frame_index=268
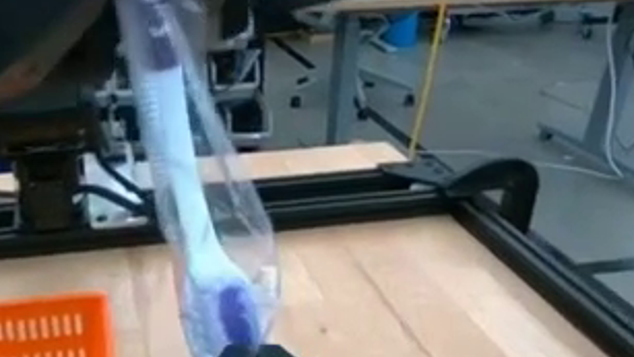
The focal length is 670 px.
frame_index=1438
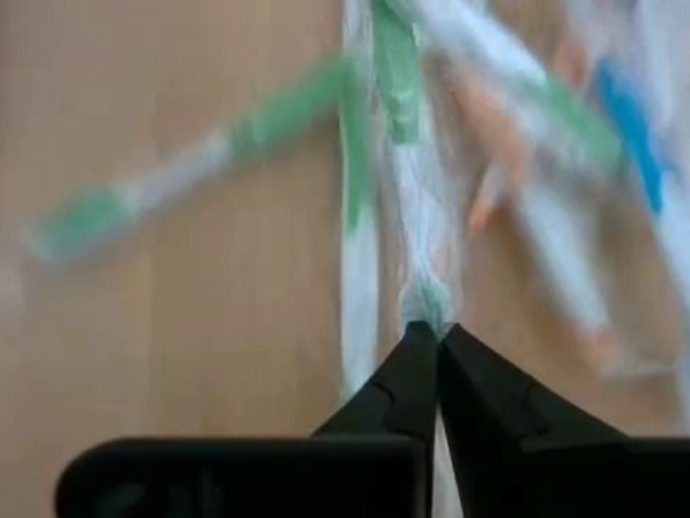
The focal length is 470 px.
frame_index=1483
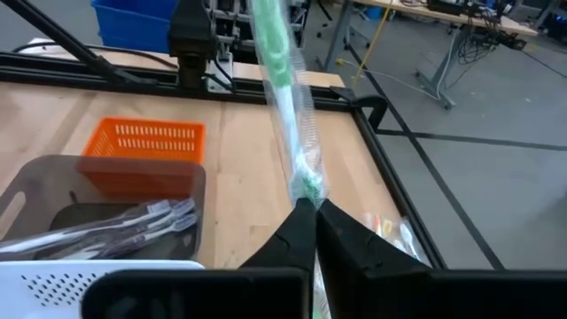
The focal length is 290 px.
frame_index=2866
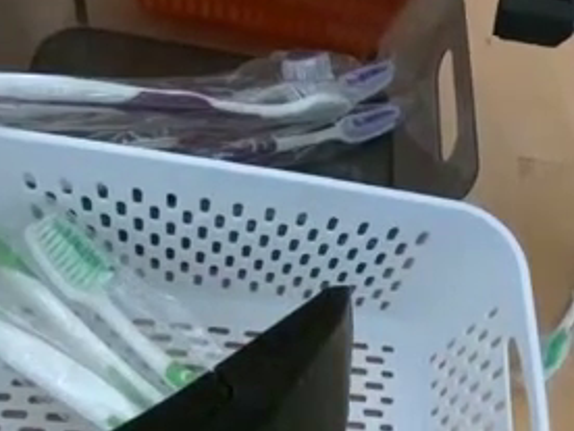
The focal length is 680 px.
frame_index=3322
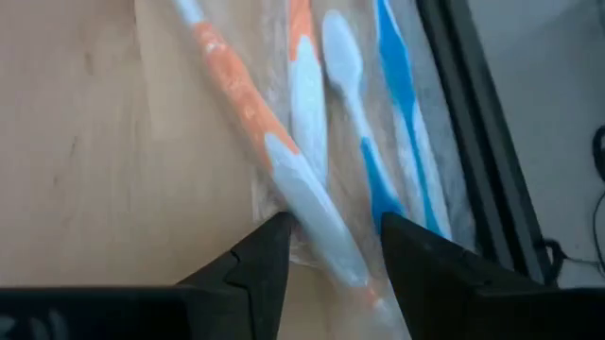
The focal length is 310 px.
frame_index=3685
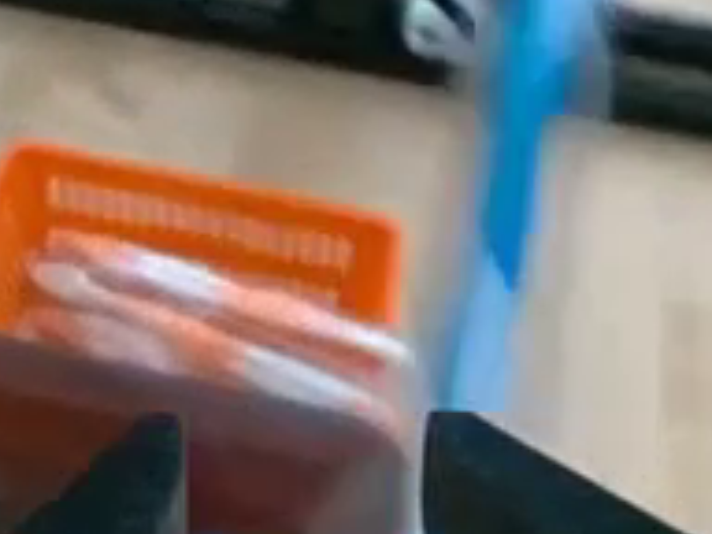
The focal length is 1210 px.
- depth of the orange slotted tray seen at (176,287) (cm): 43
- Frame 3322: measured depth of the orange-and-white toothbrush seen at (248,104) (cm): 11
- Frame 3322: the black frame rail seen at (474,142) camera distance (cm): 12
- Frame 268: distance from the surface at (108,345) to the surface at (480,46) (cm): 470
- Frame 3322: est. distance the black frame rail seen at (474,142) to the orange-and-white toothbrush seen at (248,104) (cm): 9
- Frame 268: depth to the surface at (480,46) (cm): 481
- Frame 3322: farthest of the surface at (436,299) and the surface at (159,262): surface at (159,262)
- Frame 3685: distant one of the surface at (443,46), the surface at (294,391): surface at (443,46)
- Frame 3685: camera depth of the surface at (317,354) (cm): 38
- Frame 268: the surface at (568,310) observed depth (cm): 51
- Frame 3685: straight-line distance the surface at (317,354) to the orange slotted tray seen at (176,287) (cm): 7
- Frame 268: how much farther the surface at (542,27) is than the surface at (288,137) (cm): 236
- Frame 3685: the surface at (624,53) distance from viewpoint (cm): 62
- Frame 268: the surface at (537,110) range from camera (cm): 362
